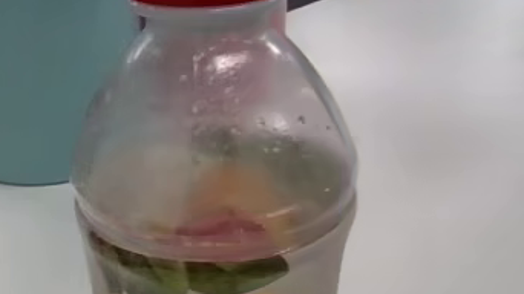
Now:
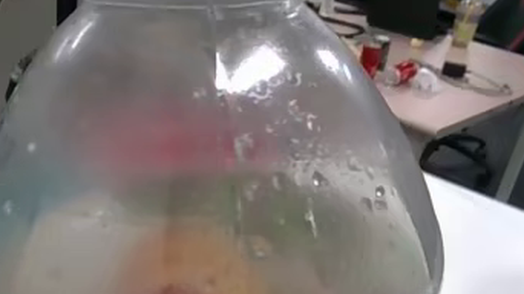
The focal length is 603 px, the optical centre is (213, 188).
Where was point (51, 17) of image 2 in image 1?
out of view
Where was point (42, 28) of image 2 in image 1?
out of view
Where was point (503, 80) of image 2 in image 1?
out of view
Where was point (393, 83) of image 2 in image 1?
out of view
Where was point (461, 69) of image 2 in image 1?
out of view
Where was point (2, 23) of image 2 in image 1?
out of view
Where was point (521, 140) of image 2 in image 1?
out of view
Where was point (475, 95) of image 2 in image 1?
out of view
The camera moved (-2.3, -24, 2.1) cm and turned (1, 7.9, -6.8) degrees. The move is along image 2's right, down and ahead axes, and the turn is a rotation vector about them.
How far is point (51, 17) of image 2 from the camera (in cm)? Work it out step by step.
Match in image 1: out of view, so can't triangulate
Depth by eye ≈ 189.9 cm
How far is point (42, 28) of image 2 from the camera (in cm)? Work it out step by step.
Match in image 1: out of view, so can't triangulate
Depth by eye ≈ 190.5 cm
